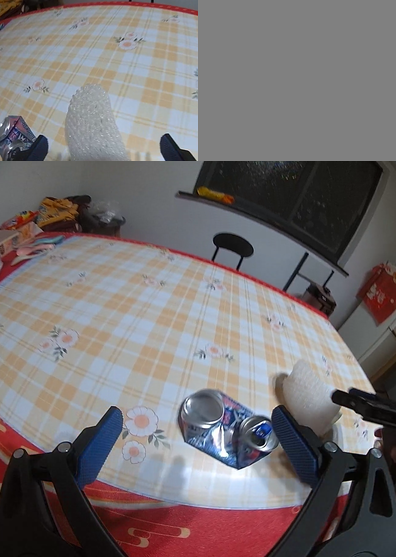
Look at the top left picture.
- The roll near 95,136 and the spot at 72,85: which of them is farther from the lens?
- the spot at 72,85
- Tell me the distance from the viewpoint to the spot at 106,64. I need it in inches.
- 11.0 inches
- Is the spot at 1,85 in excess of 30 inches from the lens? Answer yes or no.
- no
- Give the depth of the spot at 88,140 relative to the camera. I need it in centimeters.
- 14.0 centimeters
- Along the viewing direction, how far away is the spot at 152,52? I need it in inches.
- 10.8 inches
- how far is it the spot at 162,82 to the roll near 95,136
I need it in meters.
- 0.149 meters
